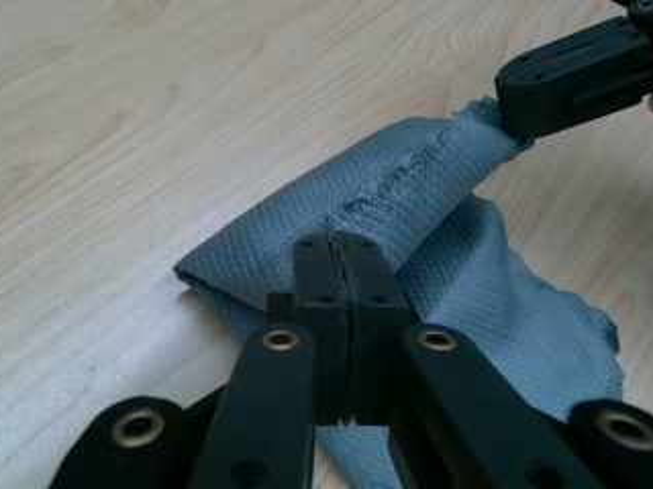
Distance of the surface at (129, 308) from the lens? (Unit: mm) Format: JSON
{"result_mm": 154}
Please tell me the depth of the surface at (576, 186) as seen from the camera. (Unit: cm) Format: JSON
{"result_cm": 24.4}
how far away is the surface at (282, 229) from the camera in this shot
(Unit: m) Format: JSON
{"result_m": 0.120}
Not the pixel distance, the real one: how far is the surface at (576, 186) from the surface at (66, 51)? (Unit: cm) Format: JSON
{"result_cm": 27.6}
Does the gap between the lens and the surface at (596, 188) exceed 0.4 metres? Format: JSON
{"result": false}
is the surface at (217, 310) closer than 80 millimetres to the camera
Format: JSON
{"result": false}
